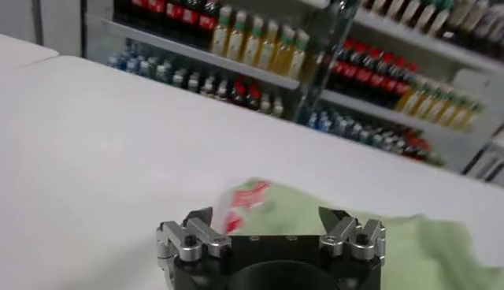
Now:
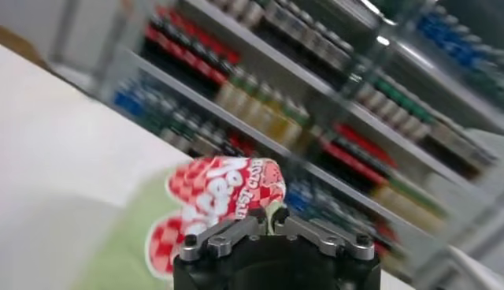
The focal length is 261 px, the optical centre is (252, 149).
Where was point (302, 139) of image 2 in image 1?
[307, 66]
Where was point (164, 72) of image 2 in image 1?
[147, 32]
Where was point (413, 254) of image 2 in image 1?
[451, 159]
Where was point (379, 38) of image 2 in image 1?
out of view
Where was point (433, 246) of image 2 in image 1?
[472, 144]
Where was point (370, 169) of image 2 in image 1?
[390, 80]
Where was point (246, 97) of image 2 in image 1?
[240, 36]
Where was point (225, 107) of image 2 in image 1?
[222, 54]
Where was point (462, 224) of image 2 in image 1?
[502, 113]
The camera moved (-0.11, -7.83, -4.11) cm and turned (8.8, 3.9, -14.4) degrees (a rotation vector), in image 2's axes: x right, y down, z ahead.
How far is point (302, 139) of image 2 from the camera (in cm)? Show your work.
In image 1: (307, 66)
Lens distortion: small
Without the rotation = (307, 66) rotated by (-8.8, -3.9, 14.4) degrees = (300, 122)
Shift in y = 122 - 139 = -17 px
Pixels from centre = 122 - 149 = -27 px
Depth = (focal length * move down - pixels from centre * move ahead) / shift = (261 * (-7.83) - (-27) * (-4.11)) / (-17) = (-2043.63 - 110.97) / (-17) = -2154.6 / (-17) = 126.7 cm
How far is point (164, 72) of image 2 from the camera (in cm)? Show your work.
In image 1: (147, 32)
Lens distortion: small
Without the rotation = (147, 32) rotated by (-8.8, -3.9, 14.4) degrees = (160, 52)
Shift in y = 52 - 72 = -20 px
Pixels from centre = 52 - 149 = -97 px
Depth = (focal length * move down - pixels from centre * move ahead) / shift = (261 * (-7.83) - (-97) * (-4.11)) / (-20) = (-2043.63 - 398.67) / (-20) = -2442.3 / (-20) = 122.1 cm
